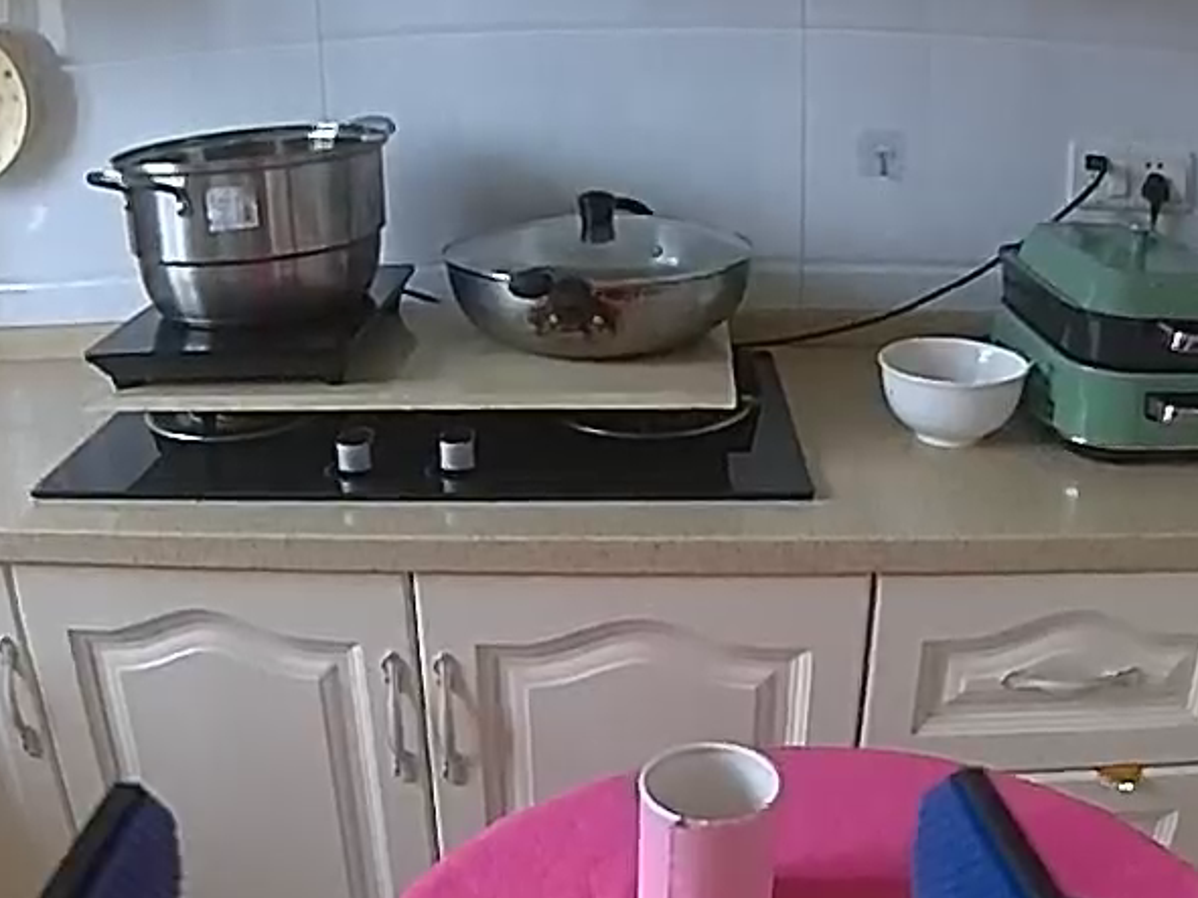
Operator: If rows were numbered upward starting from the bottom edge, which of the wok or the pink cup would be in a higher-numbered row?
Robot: the wok
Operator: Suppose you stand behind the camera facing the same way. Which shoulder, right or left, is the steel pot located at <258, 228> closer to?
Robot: left
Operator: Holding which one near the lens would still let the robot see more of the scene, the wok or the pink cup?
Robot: the pink cup
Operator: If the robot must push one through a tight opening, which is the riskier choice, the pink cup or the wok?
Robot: the wok
